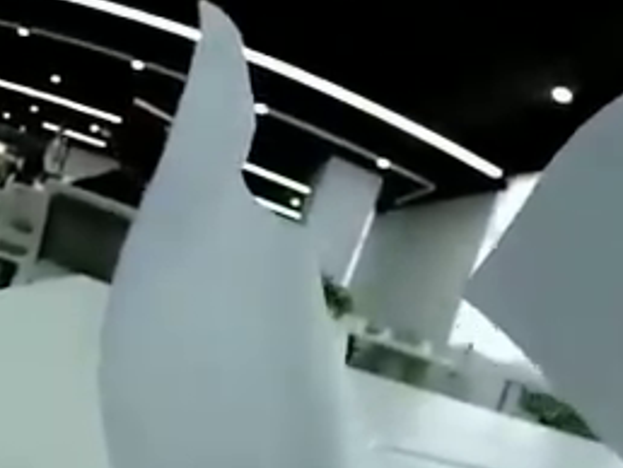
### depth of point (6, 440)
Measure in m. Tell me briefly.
Estimated at 0.20 m.

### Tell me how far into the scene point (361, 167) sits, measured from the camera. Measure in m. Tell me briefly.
Estimated at 6.26 m.

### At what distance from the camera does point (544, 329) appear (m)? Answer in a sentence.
The depth is 0.20 m.

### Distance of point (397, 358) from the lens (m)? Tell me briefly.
Approximately 3.79 m.

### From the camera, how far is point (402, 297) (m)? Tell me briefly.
Roughly 6.05 m.

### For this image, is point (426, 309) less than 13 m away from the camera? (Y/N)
Y.

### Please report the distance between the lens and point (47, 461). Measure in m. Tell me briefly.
0.20 m from the camera.

